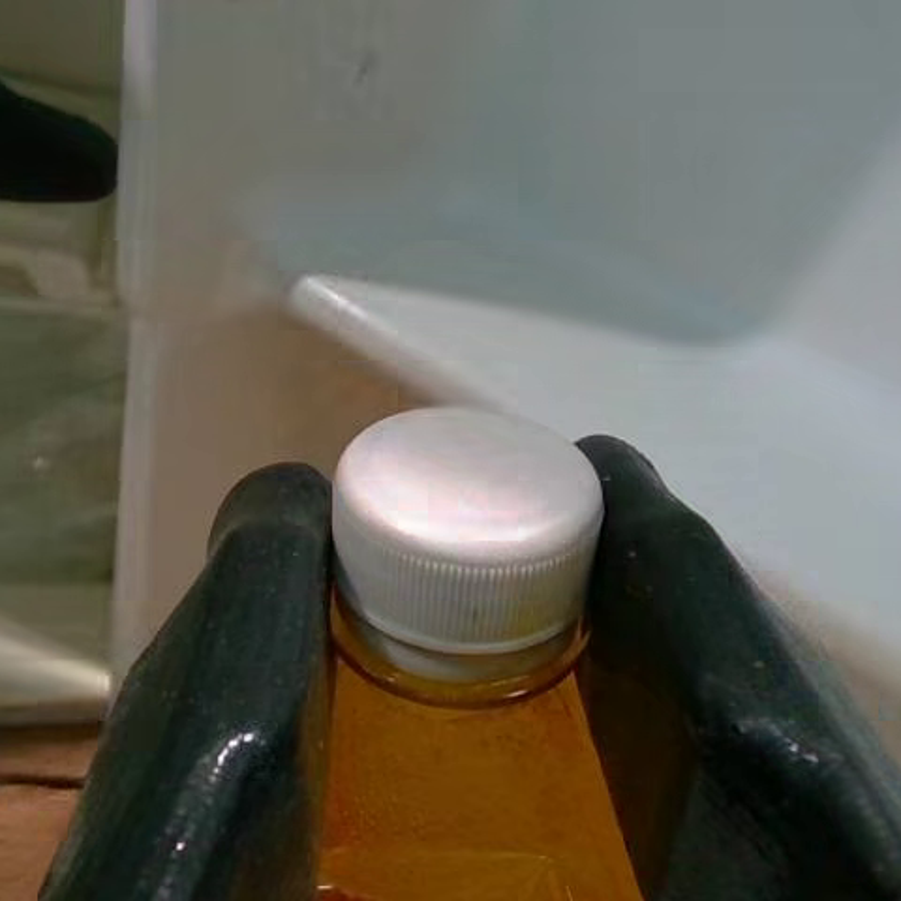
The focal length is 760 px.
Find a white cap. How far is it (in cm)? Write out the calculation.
Location: (464, 517)
Opposite edges: (332, 503), (590, 561)
Span in the image = sqrt((590 - 332)^2 + (561 - 503)^2) = 264 px
True span: about 2.6 cm
Depth = focal length * true span / span in the image = 760 * 2.6 / 264 = 7.5 cm
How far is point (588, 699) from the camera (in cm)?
7.8
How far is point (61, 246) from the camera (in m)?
0.35
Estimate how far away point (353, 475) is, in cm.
7.7
